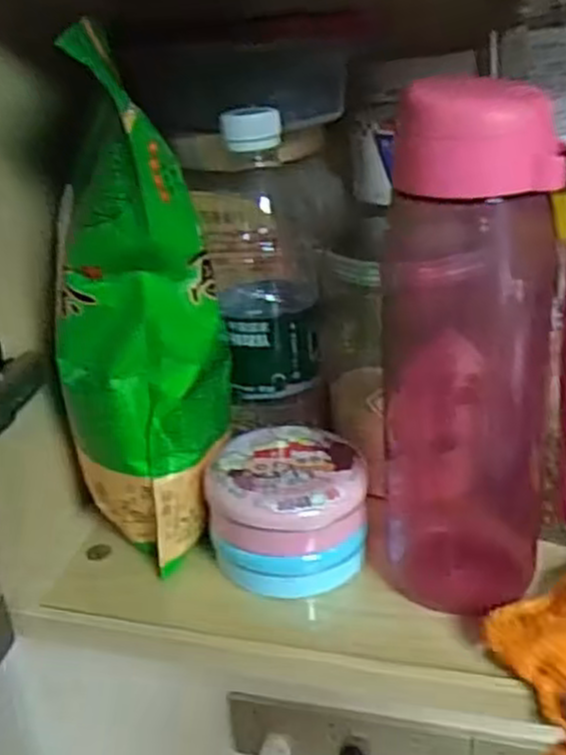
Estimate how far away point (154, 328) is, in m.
0.363
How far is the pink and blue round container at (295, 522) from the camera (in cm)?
42.2
